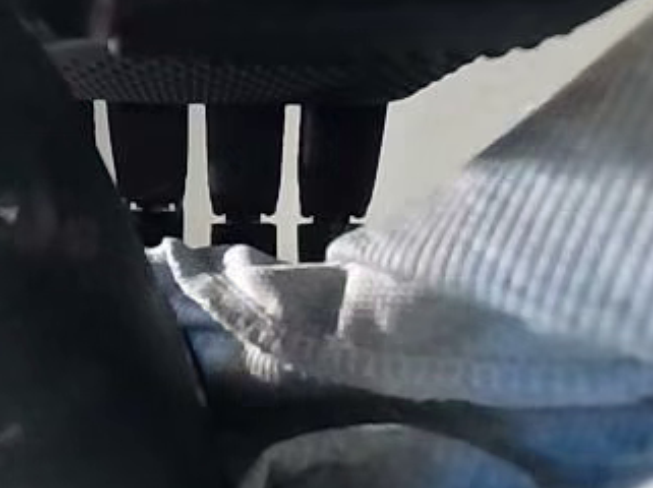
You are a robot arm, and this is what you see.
How far into the scene is the point at (x=224, y=78), counting from the camera in inches? Just the number. 3.7
From the point at (x=212, y=74), how far is the point at (x=424, y=474) in inches? Just the number. 2.4
Give me the depth of the point at (x=424, y=474). In inches, please. Just the number. 2.9
